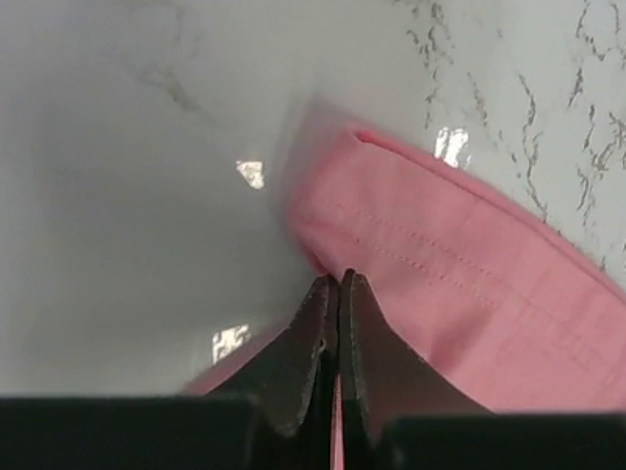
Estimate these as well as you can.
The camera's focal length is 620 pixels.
<question>Tell me if pixel <609, 162> is beyond 300mm from the camera. Answer in JSON.</question>
<answer>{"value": false}</answer>
<question>Distance from pixel <284, 49> to pixel <100, 362>? I need it in mm. Answer in JSON.</question>
<answer>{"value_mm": 79}</answer>
<question>Based on this photo, what's the distance between pixel <568, 273> and pixel <609, 162>? I need it in mm. Answer in JSON.</question>
<answer>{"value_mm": 35}</answer>
<question>which is nearer, pixel <482, 265> or pixel <284, 49>
Answer in JSON.</question>
<answer>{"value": "pixel <284, 49>"}</answer>
